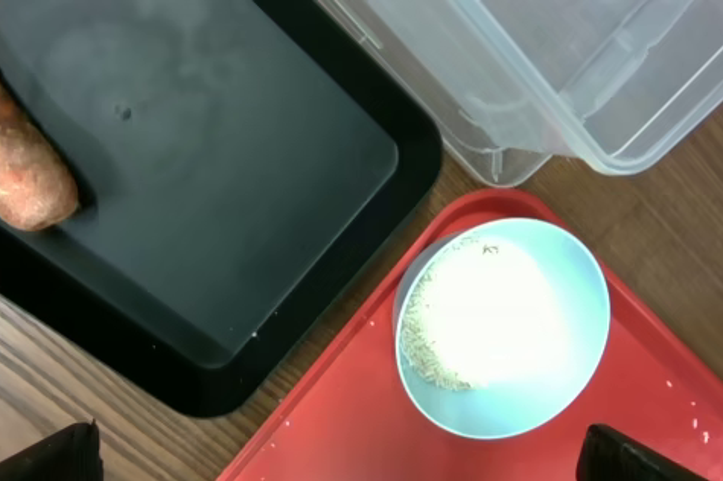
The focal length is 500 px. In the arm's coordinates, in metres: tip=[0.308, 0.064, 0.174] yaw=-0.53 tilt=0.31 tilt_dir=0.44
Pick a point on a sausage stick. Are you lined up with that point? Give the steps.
Sausage stick: at (26, 183)
Where the gripper would land: (282, 269)
Error right in the picture ≈ -0.110 m
Error up in the picture ≈ 0.048 m
Picture right, in the arm's axes = (cos(yaw), sin(yaw)) = (cos(-0.53), sin(-0.53)) = (0.863, -0.506)
Picture up, in the arm's axes = (-sin(yaw), cos(yaw)) = (0.506, 0.863)
Move = error right · picture right + error up · picture up = -0.110 · (0.863, -0.506) + 0.048 · (0.506, 0.863) = (-0.071, 0.097) m
New position = tip + move = (0.308, 0.064) + (-0.071, 0.097) = (0.237, 0.161) m
Length of the move = √((-0.071)² + 0.097²) = 0.120 m
Lined up (within 0.02 m)? 0.120 ≥ 0.02, so no
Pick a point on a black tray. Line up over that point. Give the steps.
Black tray: at (239, 215)
Where the gripper would land: (282, 269)
Error right in the picture ≈ -0.022 m
Error up in the picture ≈ 0.030 m
Picture right, in the arm's axes = (cos(yaw), sin(yaw)) = (cos(-0.53), sin(-0.53)) = (0.863, -0.506)
Picture up, in the arm's axes = (-sin(yaw), cos(yaw)) = (0.506, 0.863)
Move = error right · picture right + error up · picture up = -0.022 · (0.863, -0.506) + 0.030 · (0.506, 0.863) = (-0.004, 0.037) m
New position = tip + move = (0.308, 0.064) + (-0.004, 0.037) = (0.304, 0.101) m
Length of the move = √((-0.004)² + 0.037²) = 0.037 m
Lined up to begin with (within 0.02 m)? 0.037 ≥ 0.02, so no
